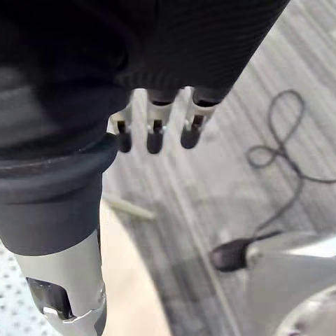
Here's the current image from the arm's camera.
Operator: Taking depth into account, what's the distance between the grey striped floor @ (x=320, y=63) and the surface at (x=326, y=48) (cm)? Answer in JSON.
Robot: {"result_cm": 5.6}
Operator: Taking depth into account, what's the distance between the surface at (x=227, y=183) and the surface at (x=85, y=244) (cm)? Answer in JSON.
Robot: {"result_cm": 59.2}
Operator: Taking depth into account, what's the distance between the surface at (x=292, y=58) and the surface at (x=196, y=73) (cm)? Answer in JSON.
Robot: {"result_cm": 78.2}
